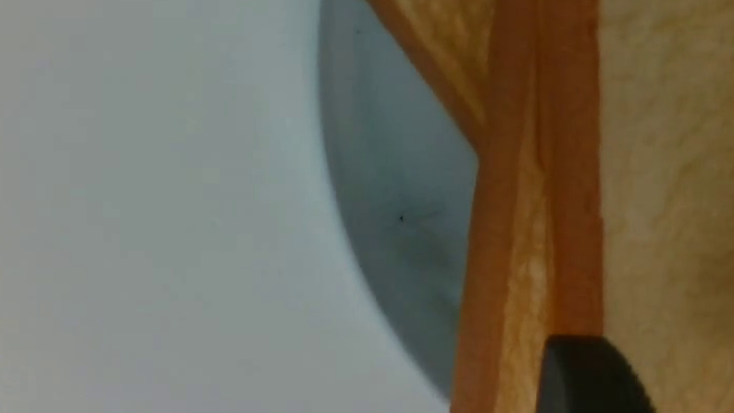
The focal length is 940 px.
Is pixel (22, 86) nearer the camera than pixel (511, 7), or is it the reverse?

Pixel (511, 7)

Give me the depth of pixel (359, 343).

20.1 cm

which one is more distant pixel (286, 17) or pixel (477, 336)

Pixel (286, 17)

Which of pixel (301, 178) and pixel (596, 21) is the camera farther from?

Pixel (301, 178)

